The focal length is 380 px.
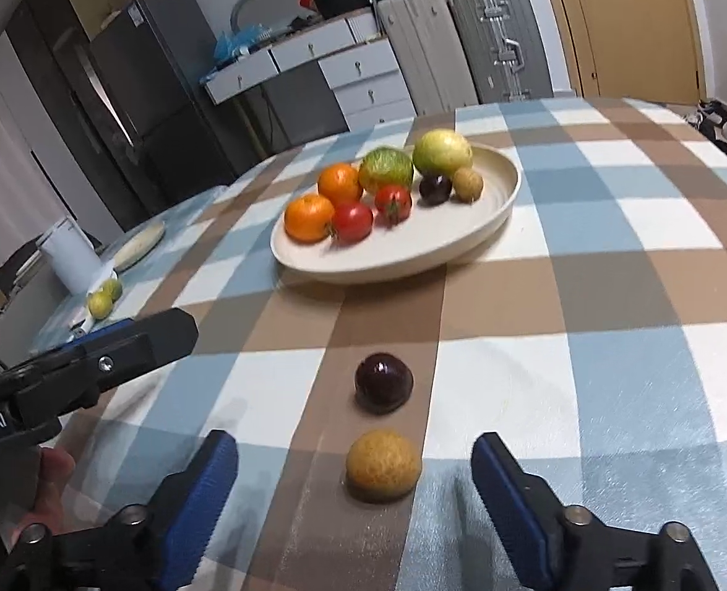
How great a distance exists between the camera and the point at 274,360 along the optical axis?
0.224 metres

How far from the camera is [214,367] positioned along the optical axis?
0.241 metres

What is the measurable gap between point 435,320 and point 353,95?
5.727 ft

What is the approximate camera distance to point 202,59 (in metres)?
1.760

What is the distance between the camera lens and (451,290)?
217 millimetres

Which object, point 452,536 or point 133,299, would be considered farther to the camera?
point 133,299

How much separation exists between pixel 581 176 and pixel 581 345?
0.187m

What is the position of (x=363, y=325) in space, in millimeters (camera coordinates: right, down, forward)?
(0, 18, 220)

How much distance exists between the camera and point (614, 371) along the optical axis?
0.139m

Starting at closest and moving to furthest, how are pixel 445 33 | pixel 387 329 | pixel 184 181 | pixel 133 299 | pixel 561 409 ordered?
pixel 561 409 < pixel 387 329 < pixel 133 299 < pixel 445 33 < pixel 184 181

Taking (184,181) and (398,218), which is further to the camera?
(184,181)

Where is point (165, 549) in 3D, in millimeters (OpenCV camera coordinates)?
(-40, 50, 56)

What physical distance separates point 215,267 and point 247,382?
7.58 inches

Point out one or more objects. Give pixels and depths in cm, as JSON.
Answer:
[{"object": "yellow-green fruit", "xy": [442, 151], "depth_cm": 28.5}, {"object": "tan fruit", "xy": [383, 466], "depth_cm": 12.3}, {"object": "dark plum", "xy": [383, 382], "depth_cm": 15.9}, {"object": "plate", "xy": [398, 262], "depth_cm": 20.8}, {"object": "checked cloth", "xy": [614, 262], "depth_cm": 18.7}, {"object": "green-orange fruit", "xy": [385, 169], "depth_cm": 29.6}]

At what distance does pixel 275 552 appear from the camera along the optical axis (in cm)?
12.9

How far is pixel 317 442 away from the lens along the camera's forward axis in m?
0.168

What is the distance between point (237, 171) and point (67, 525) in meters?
2.137

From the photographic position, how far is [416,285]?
232mm
